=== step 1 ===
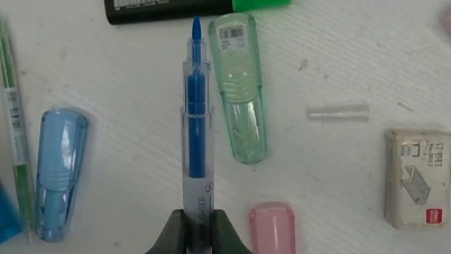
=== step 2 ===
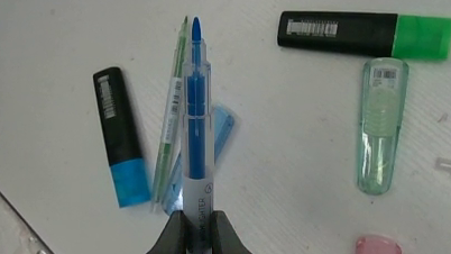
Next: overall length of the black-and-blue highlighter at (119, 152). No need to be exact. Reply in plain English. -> About 10 cm, I think.
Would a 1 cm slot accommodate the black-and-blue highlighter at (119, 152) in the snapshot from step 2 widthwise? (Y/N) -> N
